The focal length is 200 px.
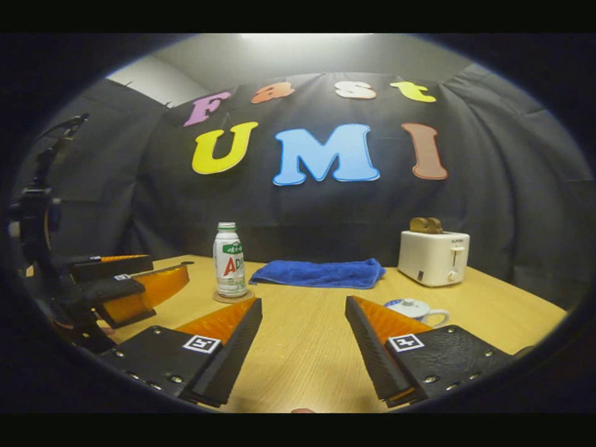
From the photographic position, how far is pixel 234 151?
0.81 metres

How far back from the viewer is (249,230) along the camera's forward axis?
2.476 ft

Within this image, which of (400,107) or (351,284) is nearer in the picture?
(351,284)

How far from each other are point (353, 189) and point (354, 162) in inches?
4.47

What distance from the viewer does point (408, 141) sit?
61.5 cm

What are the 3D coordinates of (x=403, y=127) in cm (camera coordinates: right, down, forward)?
(42.3, -43.4, 62.4)

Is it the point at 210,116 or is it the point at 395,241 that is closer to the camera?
the point at 395,241

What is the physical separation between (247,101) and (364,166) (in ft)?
2.65

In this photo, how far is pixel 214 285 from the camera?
0.46 m

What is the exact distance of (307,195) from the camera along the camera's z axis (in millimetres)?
702

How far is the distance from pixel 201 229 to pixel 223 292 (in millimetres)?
490

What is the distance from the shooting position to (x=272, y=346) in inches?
8.57

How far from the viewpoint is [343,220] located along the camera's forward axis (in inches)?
26.68

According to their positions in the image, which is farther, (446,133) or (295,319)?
(446,133)

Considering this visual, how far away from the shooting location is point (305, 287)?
0.48 metres

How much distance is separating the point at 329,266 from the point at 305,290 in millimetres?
123

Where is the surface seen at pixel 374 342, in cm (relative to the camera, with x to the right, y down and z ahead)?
(4.1, 7.0, 8.1)

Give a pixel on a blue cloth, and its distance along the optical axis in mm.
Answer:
(318, 273), 514 mm

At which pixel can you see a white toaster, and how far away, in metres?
(432, 255), 0.392 metres
